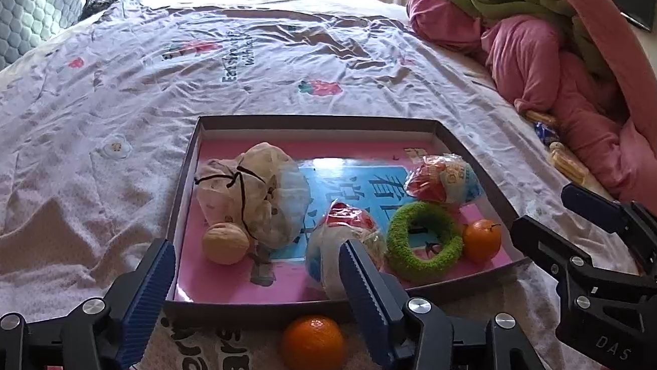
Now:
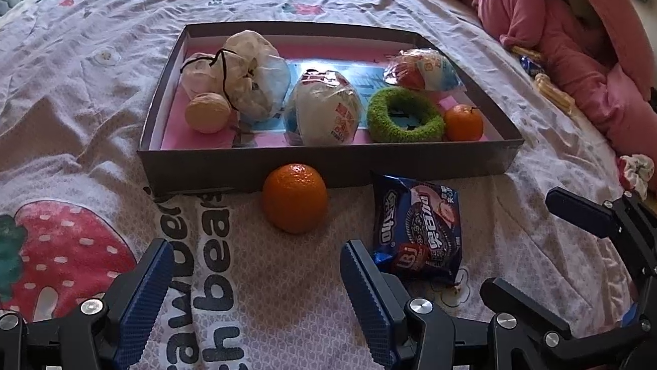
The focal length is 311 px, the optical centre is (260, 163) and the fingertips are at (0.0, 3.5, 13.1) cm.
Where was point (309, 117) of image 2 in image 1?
[333, 267]
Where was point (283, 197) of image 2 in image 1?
[302, 352]
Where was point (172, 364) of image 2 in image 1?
out of view
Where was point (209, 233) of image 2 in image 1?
out of view
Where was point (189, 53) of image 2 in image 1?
[203, 151]
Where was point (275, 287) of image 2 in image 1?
out of view
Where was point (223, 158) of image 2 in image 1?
[244, 308]
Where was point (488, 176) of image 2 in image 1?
[500, 288]
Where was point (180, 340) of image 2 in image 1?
out of view
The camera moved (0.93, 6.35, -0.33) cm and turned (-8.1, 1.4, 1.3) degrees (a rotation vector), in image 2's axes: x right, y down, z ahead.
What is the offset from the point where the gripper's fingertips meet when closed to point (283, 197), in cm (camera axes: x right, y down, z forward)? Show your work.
Same point in image 1: (302, 352)
Lens distortion: too large to triangulate
Depth ≈ 16.2 cm
Right of the camera = (x − centre x) × depth ÷ focal length = (283 − 260) × 16.2 ÷ 311 = 1.2 cm
Down from the camera = (y − centre y) × depth ÷ focal length = (197 − 163) × 16.2 ÷ 311 = 1.8 cm
From the fingertips = (right, down, depth) − fingertips = (1.2, 1.8, 16.2) − (0.0, 3.5, 13.1) = (1.2, -1.7, 3.1) cm
Would the fingertips close on that exact spot? no
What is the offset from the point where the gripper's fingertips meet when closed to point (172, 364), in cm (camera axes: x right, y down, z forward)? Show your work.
Same point in image 1: out of view, so can't triangulate
Depth ≈ 11.9 cm
Right of the camera ≈ -4.1 cm
Down from the camera ≈ 9.4 cm
From the fingertips = (right, down, depth) − fingertips = (-4.1, 9.4, 11.9) − (0.0, 3.5, 13.1) = (-4.1, 5.9, -1.2) cm
Would the fingertips close on that exact spot? no
